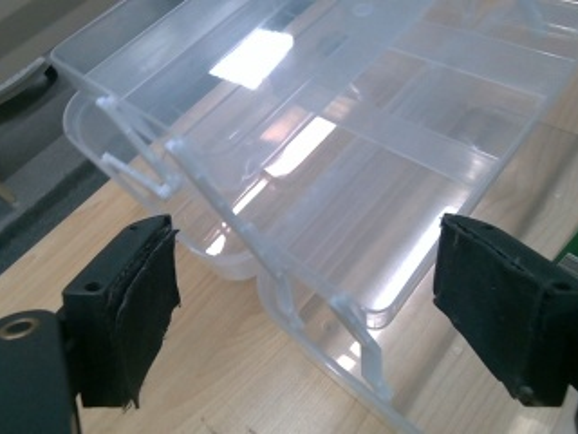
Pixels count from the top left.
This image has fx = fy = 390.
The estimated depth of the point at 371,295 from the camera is 31.6 centimeters.
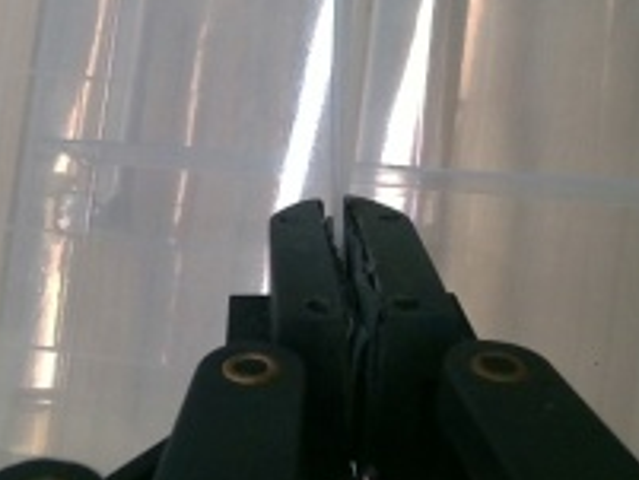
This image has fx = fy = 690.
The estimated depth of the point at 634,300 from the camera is 26.8 centimeters.
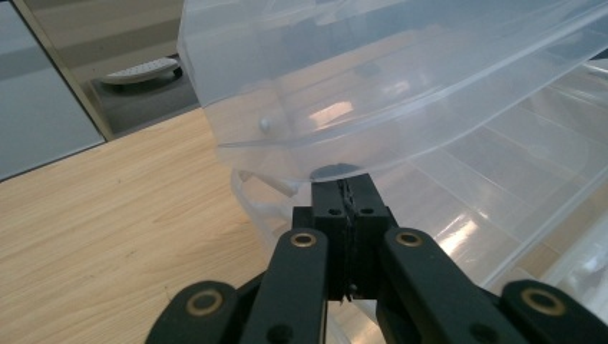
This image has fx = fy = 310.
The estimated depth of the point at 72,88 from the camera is 116.0 centimeters.
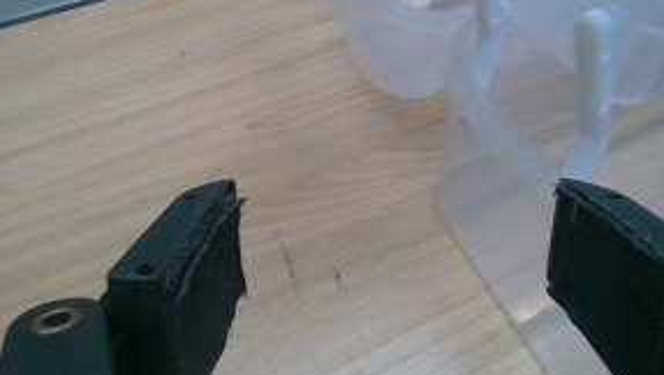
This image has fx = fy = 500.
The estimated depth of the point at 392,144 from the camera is 31.0 centimeters.
